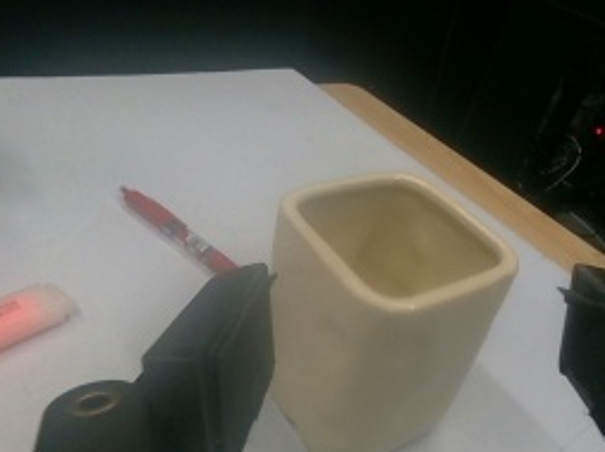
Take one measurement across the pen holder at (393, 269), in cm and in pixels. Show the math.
Actual size: about 12.7 cm
Opposite edges: (391, 451), (395, 176)
Apparent size = sqrt((395 - 391)^2 + (451 - 176)^2) = 275 px
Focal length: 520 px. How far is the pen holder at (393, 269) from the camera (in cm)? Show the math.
Distance = focal length * actual size / apparent size = 520 * 12.7 / 275 = 24.0 cm
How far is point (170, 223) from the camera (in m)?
0.34
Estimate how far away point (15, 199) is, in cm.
33.6
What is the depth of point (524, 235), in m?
0.48
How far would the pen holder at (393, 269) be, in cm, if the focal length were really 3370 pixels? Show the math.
Distance = focal length * actual size / apparent size = 3370 * 12.7 / 275 = 155.6 cm
